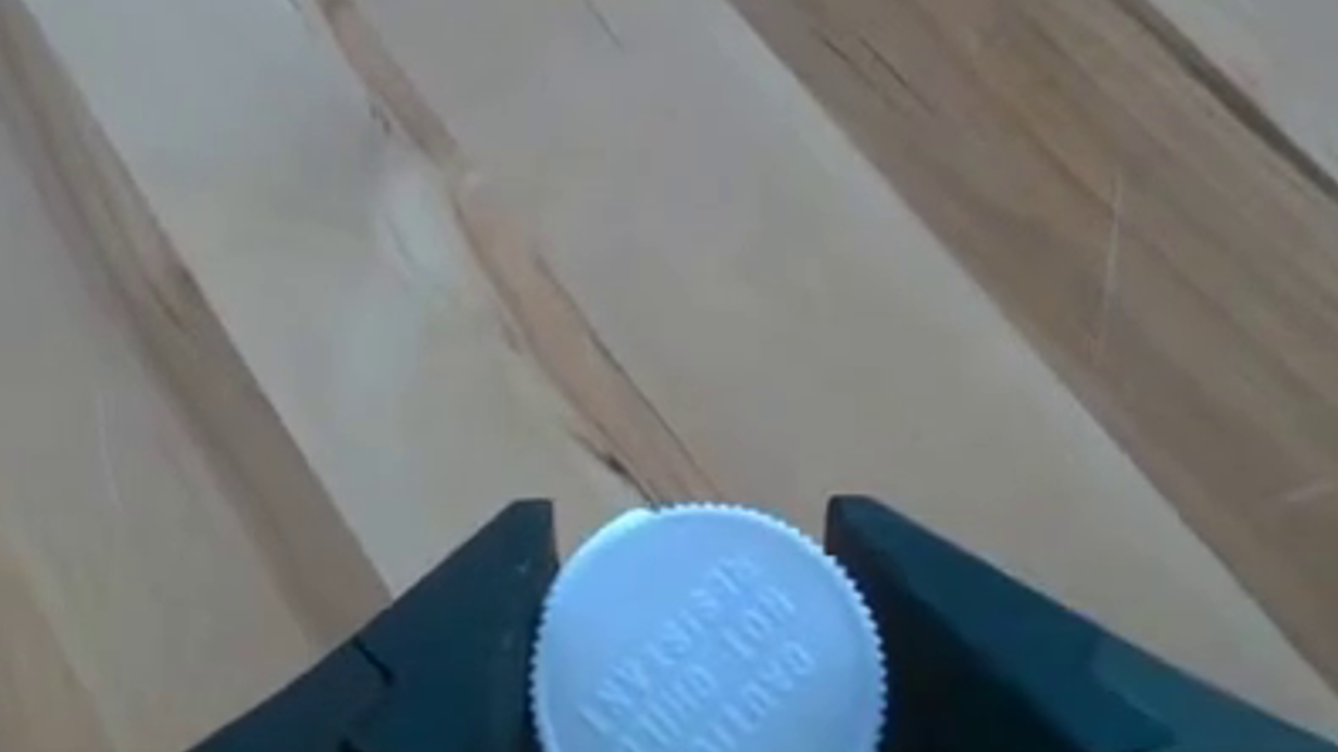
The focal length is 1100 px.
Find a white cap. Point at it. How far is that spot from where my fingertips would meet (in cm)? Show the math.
Where the fingertips would meet: at (712, 543), depth ≈ 10.9 cm
White cap: at (706, 675), depth ≈ 8.2 cm
Forward = object depth − fingertip depth = 8.2 − 10.9 = -2.7 cm
Right of the fingertips ≈ -0.3 cm
Down from the fingertips ≈ 0.5 cm
Distance = √(forward² + right² + down²) = √((-2.7)² + (-0.3)² + 0.5²) = 2.8 cm
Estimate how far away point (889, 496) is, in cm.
14.6
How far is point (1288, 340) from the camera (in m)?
0.142
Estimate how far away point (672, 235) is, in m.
0.158
